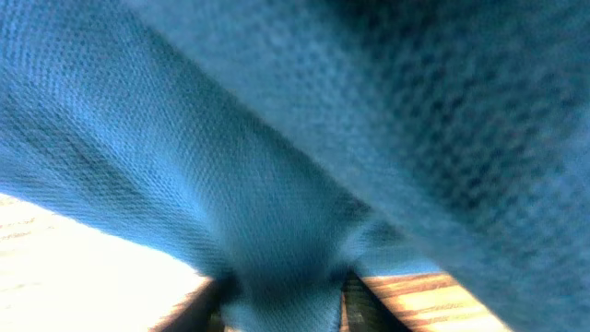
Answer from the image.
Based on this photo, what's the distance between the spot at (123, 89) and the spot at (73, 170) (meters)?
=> 0.025 meters
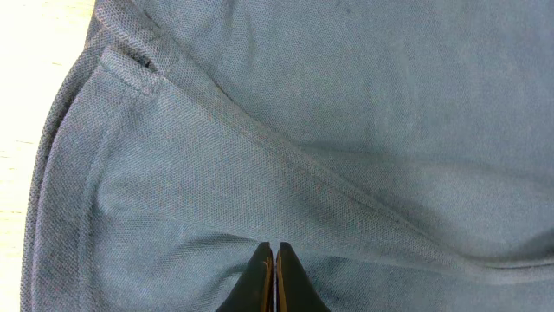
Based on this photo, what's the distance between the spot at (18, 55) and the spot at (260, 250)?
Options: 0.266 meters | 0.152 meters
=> 0.152 meters
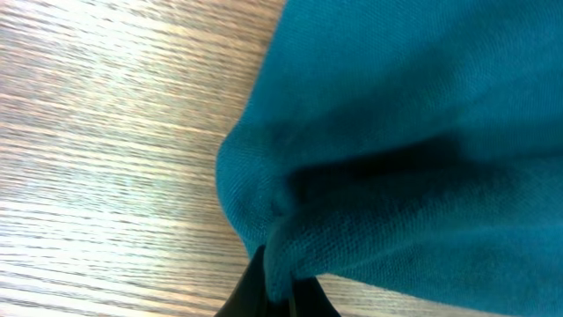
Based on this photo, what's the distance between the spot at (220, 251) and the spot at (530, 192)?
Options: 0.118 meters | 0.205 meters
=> 0.118 meters
